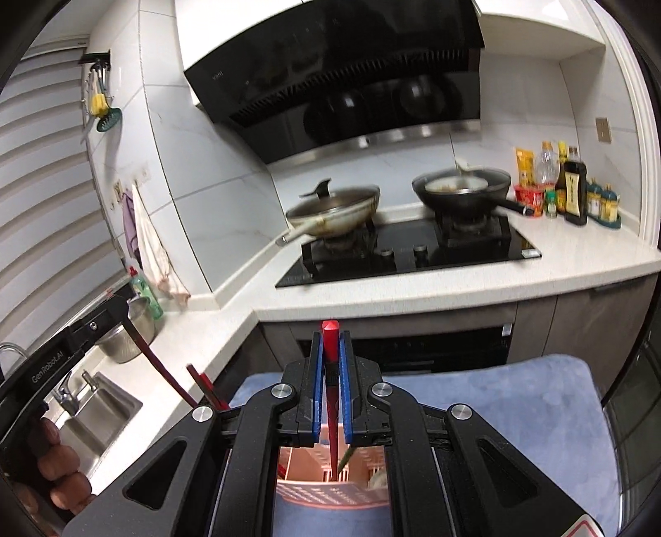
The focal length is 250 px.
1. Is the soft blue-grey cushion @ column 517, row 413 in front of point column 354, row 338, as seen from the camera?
yes
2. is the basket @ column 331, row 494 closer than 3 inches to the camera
no
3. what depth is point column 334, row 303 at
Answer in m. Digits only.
0.600
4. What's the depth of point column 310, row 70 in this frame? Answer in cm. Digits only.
55.4
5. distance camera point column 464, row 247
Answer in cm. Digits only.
65.0
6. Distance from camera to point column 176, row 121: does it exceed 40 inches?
no
